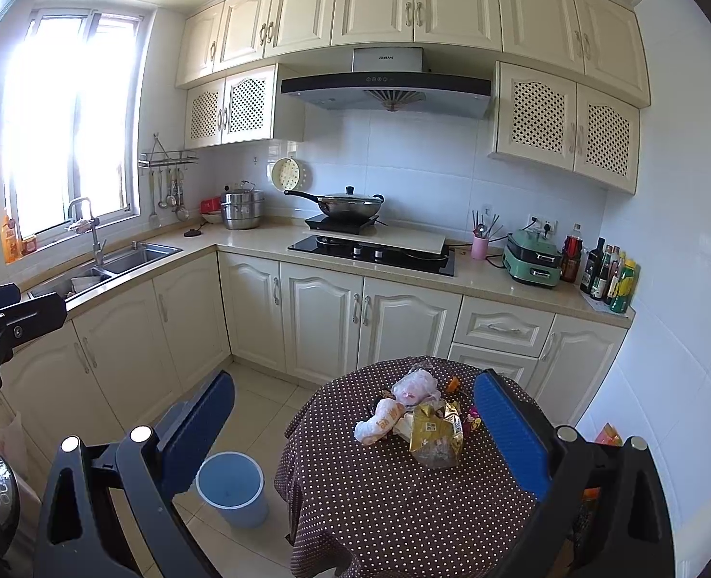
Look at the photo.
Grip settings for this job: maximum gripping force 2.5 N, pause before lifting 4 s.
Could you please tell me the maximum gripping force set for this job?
2.5 N
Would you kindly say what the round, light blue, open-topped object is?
It is a plastic bucket or bin.
Given point x=441, y=442 and the pinkish wad at x=416, y=387, return the one farther from the camera.
the pinkish wad at x=416, y=387
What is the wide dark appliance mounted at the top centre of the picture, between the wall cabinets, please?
A range hood
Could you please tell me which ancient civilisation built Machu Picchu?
Machu Picchu was built by the Inca civilisation.
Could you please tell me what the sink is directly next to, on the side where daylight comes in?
The sink is next to the window.
